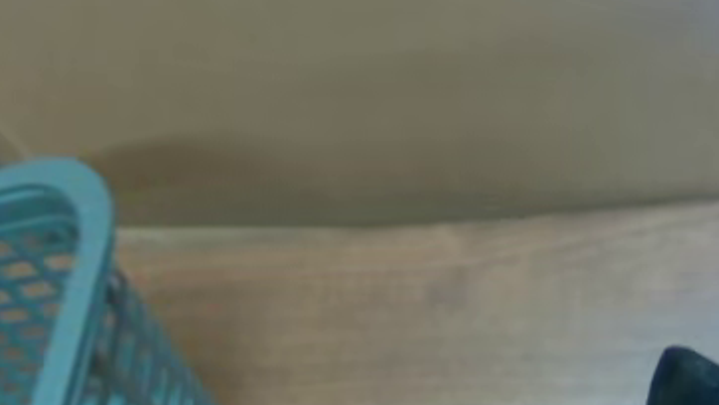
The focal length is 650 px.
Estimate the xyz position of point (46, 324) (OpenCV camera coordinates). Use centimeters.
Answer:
(-22.6, 8.8, 45.2)

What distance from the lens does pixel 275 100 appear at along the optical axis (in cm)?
52.2

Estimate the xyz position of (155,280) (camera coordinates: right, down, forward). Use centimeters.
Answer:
(-20.8, 8.0, 64.9)

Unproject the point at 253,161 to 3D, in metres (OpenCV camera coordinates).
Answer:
(-0.100, -0.038, 0.594)

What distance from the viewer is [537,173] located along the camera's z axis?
553 millimetres

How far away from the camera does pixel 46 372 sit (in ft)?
0.878

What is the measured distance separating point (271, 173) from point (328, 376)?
7.46 inches

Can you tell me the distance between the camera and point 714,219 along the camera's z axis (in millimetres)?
539

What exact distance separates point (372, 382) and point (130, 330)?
24.0 centimetres

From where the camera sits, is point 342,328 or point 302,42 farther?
point 342,328

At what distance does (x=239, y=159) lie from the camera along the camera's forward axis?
23.40 inches

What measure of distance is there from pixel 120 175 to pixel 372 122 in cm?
28.5

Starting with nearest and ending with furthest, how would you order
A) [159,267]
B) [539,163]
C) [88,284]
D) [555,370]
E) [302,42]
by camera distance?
[88,284] < [302,42] < [555,370] < [539,163] < [159,267]

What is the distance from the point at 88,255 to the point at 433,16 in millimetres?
271

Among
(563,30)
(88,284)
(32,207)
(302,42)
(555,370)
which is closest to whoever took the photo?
(88,284)

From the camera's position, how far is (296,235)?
637mm

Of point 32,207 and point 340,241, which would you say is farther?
point 340,241

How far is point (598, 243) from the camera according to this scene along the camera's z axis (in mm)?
553

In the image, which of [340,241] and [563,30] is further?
[340,241]

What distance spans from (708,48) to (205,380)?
46.3 cm

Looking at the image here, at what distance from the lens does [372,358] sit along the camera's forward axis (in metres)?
0.542

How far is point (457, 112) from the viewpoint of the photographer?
1.662ft

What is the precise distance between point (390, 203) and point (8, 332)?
1.111 ft
